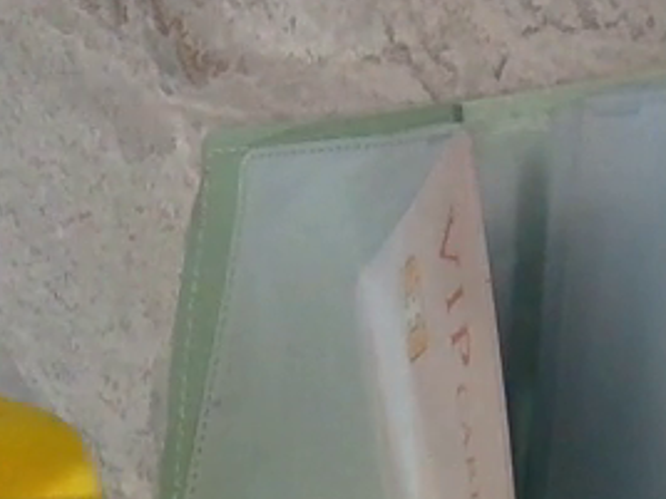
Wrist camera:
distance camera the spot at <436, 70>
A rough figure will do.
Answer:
About 14 cm
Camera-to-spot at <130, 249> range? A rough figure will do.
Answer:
About 20 cm
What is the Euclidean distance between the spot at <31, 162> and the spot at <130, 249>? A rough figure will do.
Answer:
About 5 cm
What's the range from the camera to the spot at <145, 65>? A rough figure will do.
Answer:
About 20 cm
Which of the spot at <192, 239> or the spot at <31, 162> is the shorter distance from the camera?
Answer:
The spot at <192, 239>
